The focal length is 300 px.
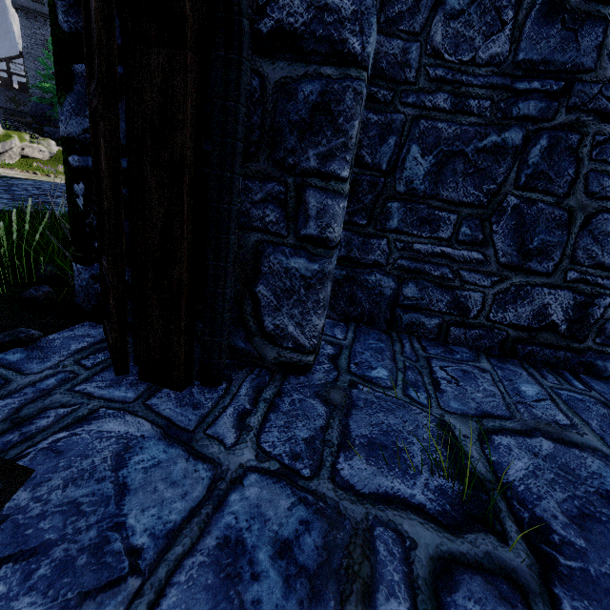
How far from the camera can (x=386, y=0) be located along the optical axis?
2.93 m

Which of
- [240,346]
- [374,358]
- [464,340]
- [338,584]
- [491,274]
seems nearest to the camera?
[338,584]

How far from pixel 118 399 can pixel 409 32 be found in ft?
13.7

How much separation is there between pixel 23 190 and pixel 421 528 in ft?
46.9

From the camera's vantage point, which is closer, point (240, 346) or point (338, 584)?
point (338, 584)

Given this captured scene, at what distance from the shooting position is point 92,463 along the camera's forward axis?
1.57 m

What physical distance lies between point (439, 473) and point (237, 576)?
1.27 metres

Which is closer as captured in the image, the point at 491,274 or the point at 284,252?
the point at 284,252

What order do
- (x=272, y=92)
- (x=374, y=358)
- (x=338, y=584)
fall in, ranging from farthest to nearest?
(x=374, y=358) → (x=272, y=92) → (x=338, y=584)

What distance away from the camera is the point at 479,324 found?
3.69m

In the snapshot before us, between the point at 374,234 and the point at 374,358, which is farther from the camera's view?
the point at 374,234

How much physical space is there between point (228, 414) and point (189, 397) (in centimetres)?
32

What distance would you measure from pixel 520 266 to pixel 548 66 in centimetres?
190

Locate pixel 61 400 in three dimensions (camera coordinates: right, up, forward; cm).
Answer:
(-155, -61, 194)

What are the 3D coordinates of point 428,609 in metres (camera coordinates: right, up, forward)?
(0.49, -1.20, 1.20)

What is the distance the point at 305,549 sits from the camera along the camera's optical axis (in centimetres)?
134

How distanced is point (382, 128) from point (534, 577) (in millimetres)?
3707

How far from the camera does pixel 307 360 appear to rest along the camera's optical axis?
2.61 meters

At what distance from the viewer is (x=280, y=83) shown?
1996 mm

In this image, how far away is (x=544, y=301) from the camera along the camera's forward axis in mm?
3455

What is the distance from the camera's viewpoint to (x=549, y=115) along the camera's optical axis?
298 cm

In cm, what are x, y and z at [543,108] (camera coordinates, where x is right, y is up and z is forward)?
(233, 192, 297)

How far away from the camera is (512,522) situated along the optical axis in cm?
162
